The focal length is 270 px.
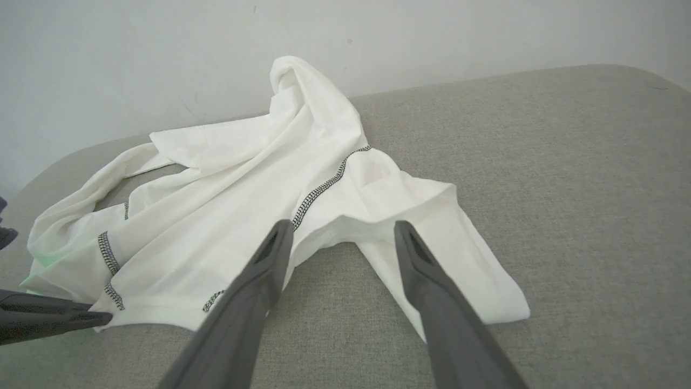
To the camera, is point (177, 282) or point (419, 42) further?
point (419, 42)

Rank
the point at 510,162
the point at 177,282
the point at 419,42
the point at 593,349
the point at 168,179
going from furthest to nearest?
the point at 419,42
the point at 168,179
the point at 510,162
the point at 177,282
the point at 593,349

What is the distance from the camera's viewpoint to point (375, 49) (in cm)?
50.2

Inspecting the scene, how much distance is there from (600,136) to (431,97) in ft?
0.631

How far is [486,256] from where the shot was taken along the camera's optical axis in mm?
171

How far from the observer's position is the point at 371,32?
0.480 m

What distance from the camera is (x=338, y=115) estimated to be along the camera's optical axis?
29.7 cm

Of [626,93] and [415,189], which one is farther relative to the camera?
[626,93]

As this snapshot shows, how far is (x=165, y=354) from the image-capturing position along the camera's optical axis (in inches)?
7.37

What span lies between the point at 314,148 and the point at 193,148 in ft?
0.543

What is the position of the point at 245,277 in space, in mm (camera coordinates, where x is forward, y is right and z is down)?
(79, -29, 25)

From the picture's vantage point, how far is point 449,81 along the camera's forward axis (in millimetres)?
538

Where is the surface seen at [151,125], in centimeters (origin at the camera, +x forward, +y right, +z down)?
(65.5, -47.7, -17.0)

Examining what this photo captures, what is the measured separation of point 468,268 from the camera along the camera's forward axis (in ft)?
0.526

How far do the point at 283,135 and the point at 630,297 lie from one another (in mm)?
314

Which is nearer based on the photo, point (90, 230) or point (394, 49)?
point (90, 230)

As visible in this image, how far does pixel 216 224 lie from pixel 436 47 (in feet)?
1.598

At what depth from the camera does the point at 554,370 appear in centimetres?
13.9

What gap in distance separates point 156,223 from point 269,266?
0.227 meters

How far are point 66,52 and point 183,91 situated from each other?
24.3 cm

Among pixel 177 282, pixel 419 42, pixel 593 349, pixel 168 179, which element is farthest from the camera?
pixel 419 42

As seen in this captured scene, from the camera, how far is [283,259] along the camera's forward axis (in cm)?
9.2

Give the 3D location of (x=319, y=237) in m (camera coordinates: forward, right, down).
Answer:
(0.205, -0.019, 0.034)
